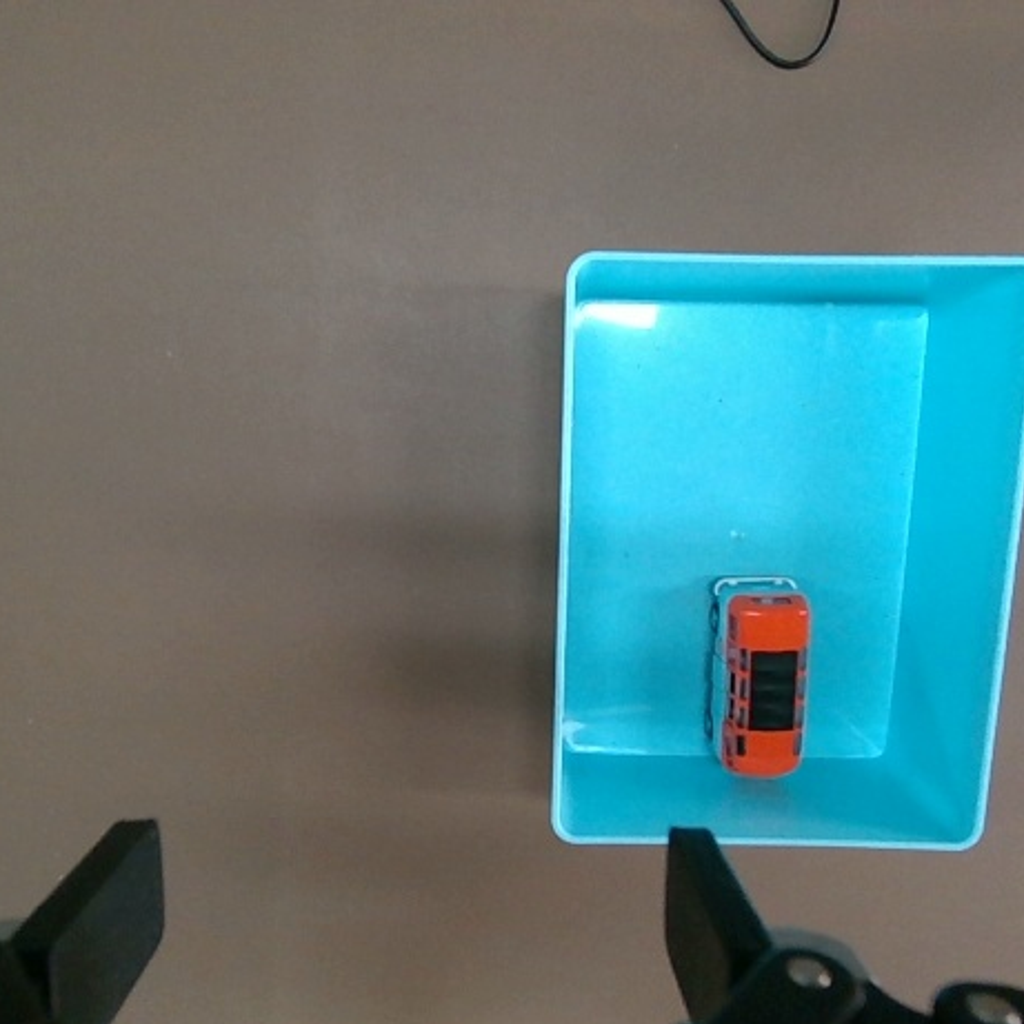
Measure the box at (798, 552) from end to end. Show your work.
Real span ~ 31.7 cm
Edge pixels: (791, 842), (807, 256)
Span in pixels = sqrt((807 - 791)**2 + (842 - 256)**2) = 586 px
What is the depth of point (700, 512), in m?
0.55
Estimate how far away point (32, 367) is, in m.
0.55
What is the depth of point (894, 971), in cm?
59.3
